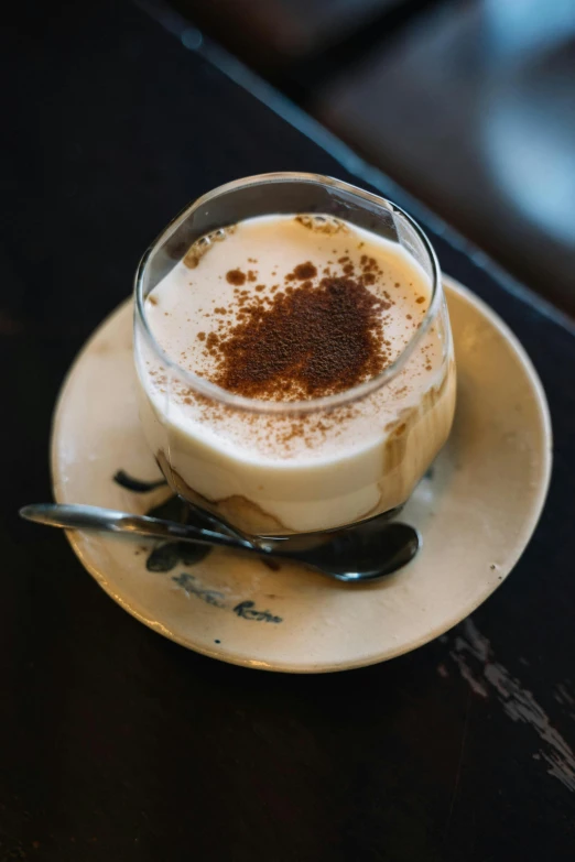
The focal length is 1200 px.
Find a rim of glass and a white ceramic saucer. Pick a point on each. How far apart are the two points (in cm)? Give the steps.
Rim of glass: at (286, 404), depth ~ 29.3 cm
White ceramic saucer: at (294, 597), depth ~ 33.5 cm
Difference in the image plane ~ 5.3 cm
Depth difference = 33.5 - 29.3 = 4.2 cm
Total distance = sqrt(difference in the image plane**2 + depth difference**2) = sqrt(5.3**2 + 4.2**2) = 6.8 cm
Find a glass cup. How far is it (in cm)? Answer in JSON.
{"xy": [336, 424], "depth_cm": 30.3}
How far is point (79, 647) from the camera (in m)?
0.347
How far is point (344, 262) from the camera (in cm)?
35.3
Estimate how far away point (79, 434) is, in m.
0.369
